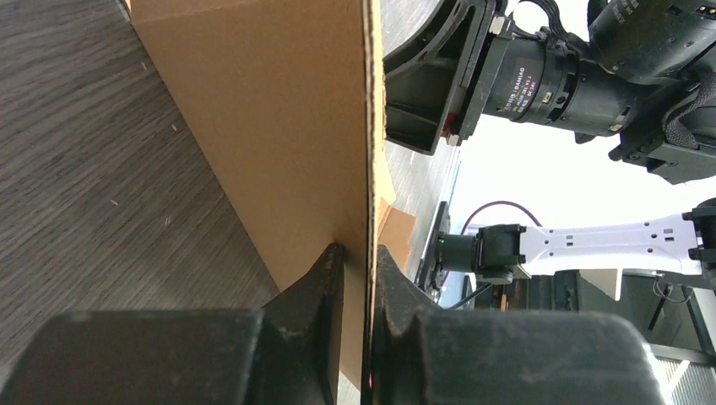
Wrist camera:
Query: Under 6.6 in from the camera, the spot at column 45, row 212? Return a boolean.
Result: true
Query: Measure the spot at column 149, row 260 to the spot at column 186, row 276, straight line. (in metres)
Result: ~0.022 m
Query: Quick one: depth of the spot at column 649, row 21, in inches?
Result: Its depth is about 7.6 in.
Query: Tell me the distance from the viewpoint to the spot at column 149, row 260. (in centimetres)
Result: Approximately 15.6 cm.
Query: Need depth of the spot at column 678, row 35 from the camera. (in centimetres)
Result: About 19.2 cm.
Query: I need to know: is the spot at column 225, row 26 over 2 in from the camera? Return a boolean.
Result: true
